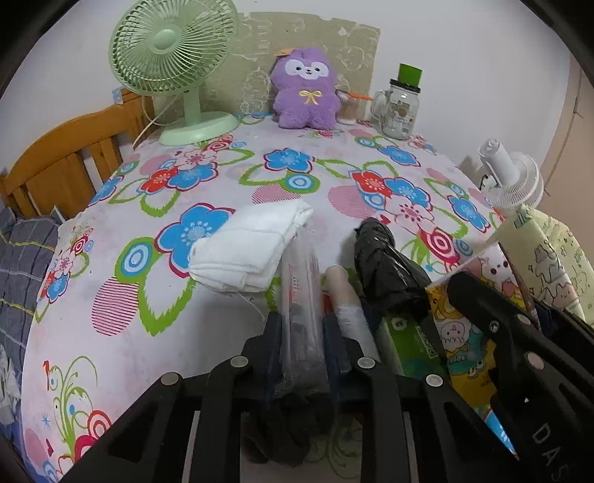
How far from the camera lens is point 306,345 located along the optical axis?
3.97 inches

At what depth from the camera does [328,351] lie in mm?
92

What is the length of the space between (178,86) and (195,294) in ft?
1.100

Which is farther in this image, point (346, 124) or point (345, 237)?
point (346, 124)

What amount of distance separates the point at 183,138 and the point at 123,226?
0.774 feet

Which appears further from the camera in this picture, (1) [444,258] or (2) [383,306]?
(1) [444,258]

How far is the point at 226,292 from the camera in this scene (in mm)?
167

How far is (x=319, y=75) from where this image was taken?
351 mm

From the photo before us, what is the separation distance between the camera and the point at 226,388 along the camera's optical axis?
0.062 metres

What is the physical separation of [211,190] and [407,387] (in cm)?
26.6

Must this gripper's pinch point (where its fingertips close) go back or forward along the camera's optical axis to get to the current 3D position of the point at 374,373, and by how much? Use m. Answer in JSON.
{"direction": "back", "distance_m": 0.061}

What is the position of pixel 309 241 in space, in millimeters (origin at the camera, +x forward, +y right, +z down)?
(165, 7, -13)

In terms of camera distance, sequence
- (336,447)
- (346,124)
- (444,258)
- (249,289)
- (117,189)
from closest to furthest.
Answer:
(336,447)
(249,289)
(444,258)
(117,189)
(346,124)

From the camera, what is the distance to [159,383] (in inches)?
2.39

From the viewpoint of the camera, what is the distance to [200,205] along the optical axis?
0.232 m

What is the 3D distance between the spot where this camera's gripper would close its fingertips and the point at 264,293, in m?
0.049

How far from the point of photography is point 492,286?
77mm

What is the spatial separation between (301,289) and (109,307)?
0.168 metres

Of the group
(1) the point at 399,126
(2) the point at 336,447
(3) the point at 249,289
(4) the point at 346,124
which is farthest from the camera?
(4) the point at 346,124

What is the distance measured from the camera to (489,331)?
2.54 inches

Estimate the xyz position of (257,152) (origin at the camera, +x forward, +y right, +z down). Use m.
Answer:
(0.321, -0.064, -0.164)

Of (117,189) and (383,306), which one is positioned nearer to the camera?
(383,306)

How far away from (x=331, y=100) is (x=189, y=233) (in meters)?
0.385

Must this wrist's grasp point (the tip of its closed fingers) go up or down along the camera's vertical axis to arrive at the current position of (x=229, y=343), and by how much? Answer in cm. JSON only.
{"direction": "down", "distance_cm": 2.2}

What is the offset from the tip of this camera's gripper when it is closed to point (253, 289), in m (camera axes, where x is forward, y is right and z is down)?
(0.024, -0.032, -0.014)

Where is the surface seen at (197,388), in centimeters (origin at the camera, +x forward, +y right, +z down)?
(6.7, -3.6, 4.6)

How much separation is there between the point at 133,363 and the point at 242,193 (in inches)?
8.07
